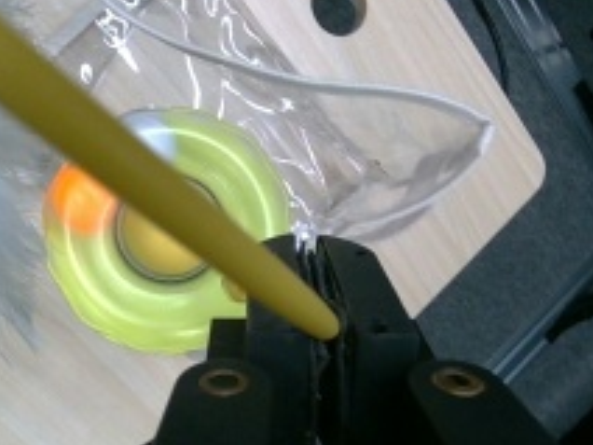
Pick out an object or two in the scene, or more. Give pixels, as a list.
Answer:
- yellow wand (65,110)
- yellow-green ring (222,303)
- clear bag (250,40)

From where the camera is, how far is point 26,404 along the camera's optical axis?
42.8cm

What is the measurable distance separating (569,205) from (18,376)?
1.30 metres

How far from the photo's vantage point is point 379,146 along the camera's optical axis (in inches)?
20.55

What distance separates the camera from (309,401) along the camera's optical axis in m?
0.08

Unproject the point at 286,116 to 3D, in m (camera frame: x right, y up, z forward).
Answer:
(-0.009, 0.084, 0.490)

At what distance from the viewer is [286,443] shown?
8.0 cm

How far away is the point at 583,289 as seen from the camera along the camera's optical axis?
1454 mm

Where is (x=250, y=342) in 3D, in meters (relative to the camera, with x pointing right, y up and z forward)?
(-0.006, -0.016, 0.080)

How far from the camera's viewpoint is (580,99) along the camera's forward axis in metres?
1.41

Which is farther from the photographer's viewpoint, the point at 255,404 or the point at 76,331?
the point at 76,331

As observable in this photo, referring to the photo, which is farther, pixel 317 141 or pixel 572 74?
pixel 572 74

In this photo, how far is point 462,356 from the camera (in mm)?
1345

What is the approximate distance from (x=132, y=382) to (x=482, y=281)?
1039mm

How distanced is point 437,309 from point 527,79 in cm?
52.8

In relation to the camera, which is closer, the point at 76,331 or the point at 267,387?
the point at 267,387

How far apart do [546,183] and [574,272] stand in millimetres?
225

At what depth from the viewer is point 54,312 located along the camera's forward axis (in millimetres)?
431
